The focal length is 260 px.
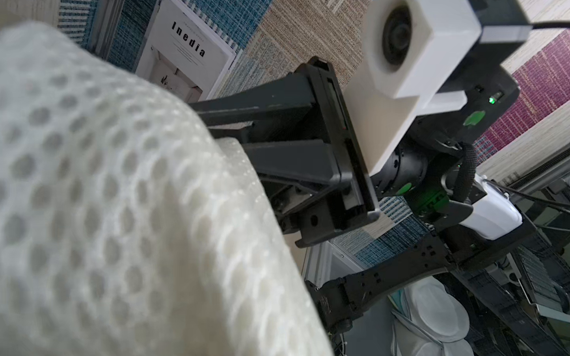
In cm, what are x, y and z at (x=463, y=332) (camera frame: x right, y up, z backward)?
(51.2, -41.5, -68.9)

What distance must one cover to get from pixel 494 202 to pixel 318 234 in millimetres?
303

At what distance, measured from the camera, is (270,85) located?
0.464ft

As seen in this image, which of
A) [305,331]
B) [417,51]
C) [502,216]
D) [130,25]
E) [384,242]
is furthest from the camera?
[384,242]

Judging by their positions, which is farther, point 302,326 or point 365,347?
point 365,347

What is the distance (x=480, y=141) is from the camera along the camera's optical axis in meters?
0.605

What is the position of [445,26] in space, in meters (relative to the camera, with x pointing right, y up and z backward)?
(0.053, 0.046, -0.084)

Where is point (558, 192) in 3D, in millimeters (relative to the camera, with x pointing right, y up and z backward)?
(687, -34, -599)

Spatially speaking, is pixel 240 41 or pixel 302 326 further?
pixel 240 41

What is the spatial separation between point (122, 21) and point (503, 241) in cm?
90.0

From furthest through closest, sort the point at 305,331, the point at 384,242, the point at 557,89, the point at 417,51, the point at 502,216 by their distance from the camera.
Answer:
the point at 384,242 > the point at 557,89 > the point at 502,216 > the point at 417,51 > the point at 305,331

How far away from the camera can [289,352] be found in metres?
0.060

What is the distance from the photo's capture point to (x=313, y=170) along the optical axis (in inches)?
4.80

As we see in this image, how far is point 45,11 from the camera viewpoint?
579 mm

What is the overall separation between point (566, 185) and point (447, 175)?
0.662 meters

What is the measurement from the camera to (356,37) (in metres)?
0.574

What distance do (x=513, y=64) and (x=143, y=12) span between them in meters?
0.827

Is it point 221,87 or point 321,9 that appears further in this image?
point 221,87

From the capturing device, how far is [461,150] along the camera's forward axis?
0.186 meters

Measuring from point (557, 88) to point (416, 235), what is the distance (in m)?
0.454

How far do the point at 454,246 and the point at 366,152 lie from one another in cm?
39.7

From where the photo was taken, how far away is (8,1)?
518mm

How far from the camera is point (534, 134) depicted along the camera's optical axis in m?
0.571
